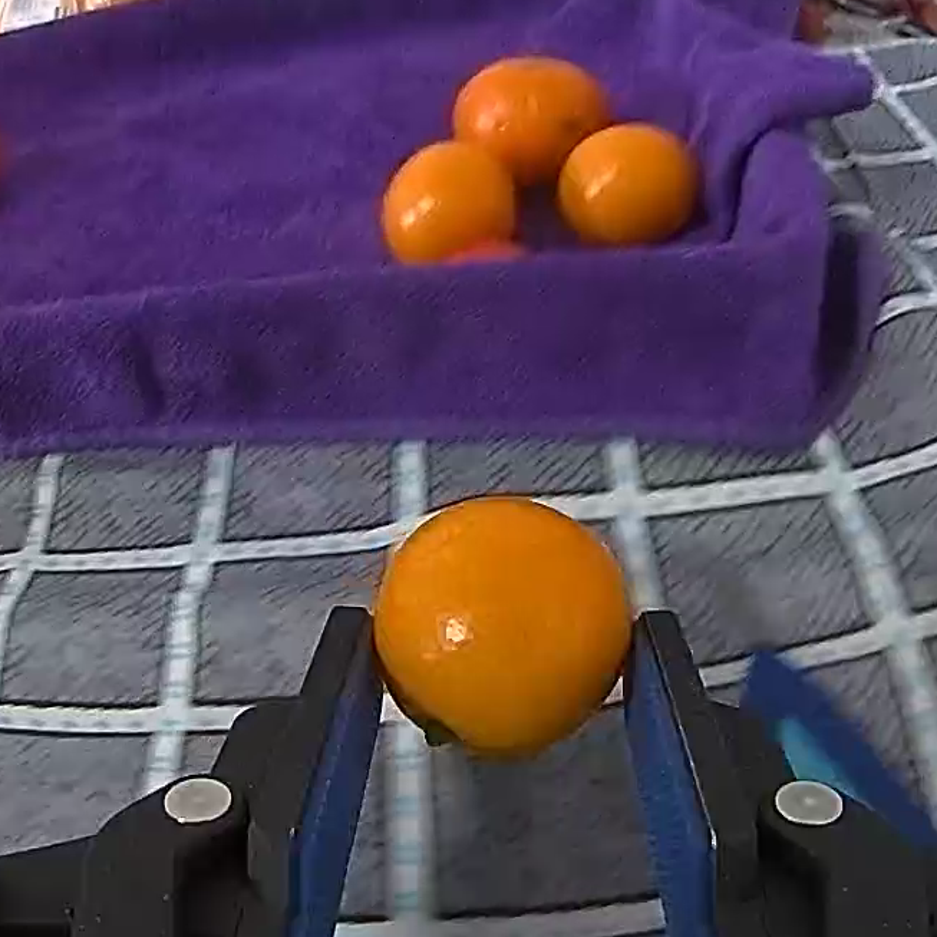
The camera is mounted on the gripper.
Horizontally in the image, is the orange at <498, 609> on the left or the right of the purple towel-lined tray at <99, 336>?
right
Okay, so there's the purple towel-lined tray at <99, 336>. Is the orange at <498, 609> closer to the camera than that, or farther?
closer
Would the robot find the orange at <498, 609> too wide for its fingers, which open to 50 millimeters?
No.
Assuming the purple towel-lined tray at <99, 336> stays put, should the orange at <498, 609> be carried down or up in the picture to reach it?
up
